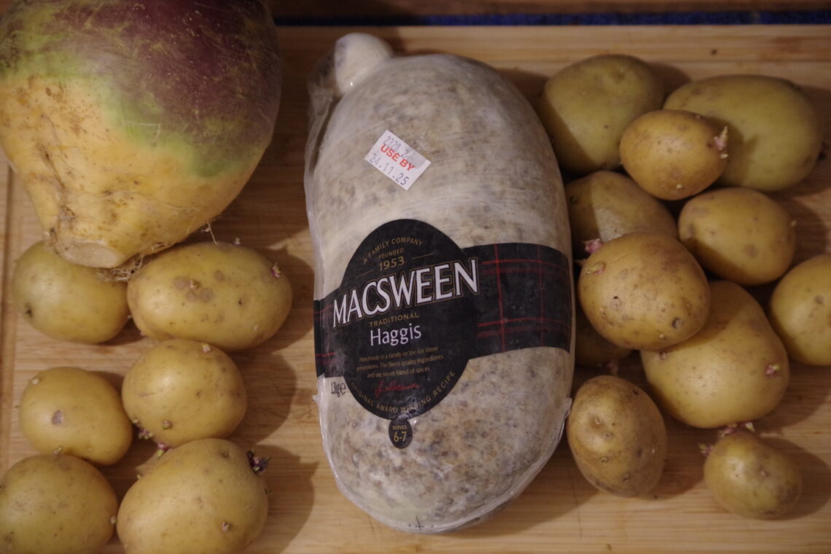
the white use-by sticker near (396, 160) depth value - 0.50 m
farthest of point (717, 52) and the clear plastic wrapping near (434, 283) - point (717, 52)
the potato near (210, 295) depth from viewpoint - 0.52 m
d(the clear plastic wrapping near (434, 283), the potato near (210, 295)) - 0.11 m
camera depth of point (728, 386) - 0.50 m
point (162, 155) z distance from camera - 0.49 m
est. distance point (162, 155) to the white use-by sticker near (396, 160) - 0.10 m
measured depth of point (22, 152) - 0.50 m
